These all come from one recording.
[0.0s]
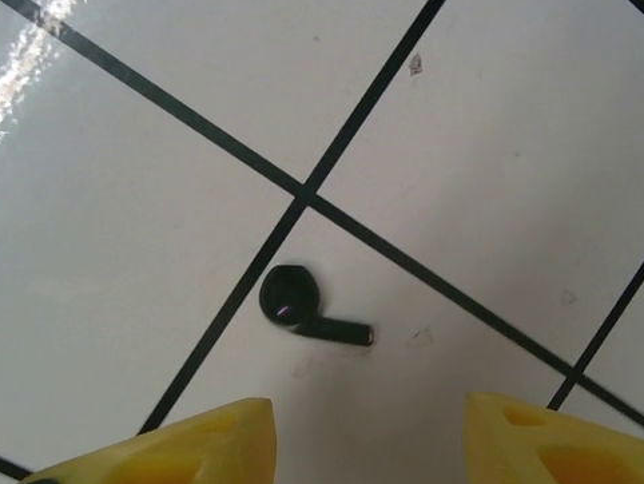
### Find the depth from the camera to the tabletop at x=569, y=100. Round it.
about 0.14m

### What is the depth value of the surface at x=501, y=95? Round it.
about 0.14m

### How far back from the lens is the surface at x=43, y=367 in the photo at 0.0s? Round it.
about 0.14m

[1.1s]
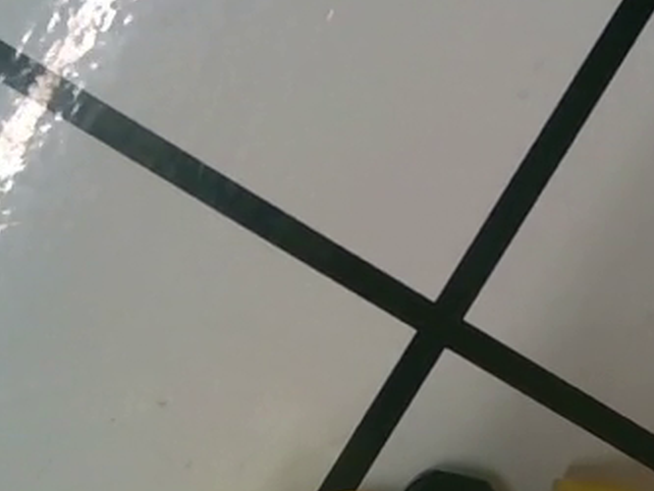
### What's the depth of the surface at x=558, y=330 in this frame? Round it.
about 0.09m

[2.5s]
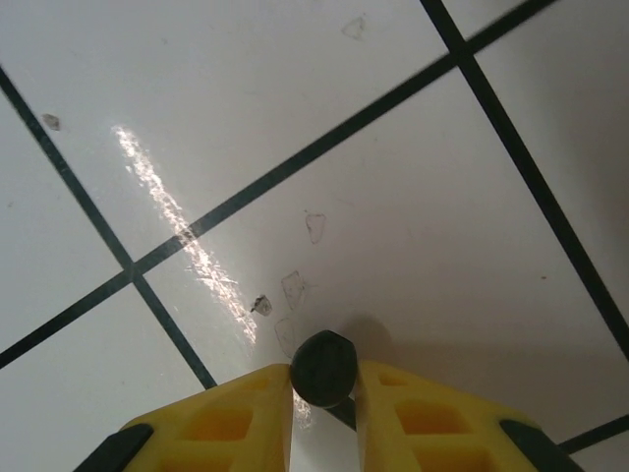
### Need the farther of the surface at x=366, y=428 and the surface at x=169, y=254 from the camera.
the surface at x=169, y=254

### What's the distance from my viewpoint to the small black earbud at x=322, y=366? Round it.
about 0.09m

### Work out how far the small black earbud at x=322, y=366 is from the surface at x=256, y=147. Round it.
about 0.06m

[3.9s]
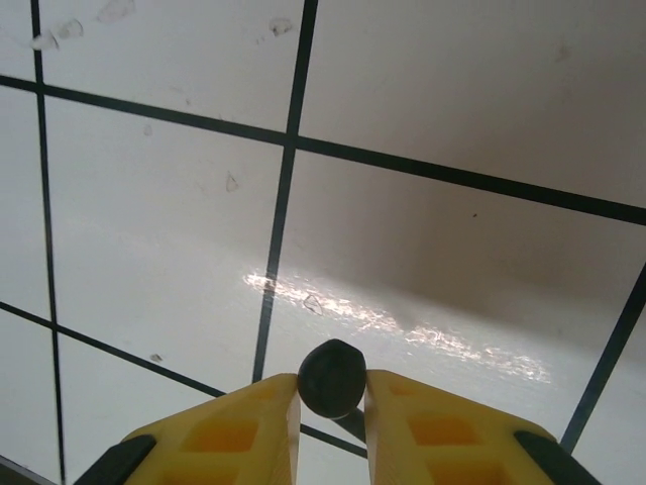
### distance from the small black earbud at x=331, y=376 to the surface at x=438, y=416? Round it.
about 0.03m

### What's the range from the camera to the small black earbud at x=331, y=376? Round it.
about 0.09m

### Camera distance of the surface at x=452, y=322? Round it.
about 0.12m

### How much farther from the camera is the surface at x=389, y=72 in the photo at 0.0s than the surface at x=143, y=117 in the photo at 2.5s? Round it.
0.04m

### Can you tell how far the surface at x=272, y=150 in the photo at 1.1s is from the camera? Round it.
about 0.09m

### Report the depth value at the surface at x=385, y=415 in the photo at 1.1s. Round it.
about 0.09m

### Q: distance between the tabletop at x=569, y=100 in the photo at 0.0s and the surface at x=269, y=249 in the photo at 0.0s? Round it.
about 0.09m

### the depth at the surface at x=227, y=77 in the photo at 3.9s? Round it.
about 0.12m

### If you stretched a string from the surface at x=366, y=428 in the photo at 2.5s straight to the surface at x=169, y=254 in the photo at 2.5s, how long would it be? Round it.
about 0.07m

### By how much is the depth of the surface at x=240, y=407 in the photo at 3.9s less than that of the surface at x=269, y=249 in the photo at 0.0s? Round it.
0.07m

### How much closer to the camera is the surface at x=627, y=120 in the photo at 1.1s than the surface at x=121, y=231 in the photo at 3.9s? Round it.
0.06m

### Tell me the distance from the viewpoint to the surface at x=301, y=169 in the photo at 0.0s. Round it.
about 0.14m

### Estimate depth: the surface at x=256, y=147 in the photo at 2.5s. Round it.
about 0.10m

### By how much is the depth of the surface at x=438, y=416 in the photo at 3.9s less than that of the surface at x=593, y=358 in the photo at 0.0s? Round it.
0.09m

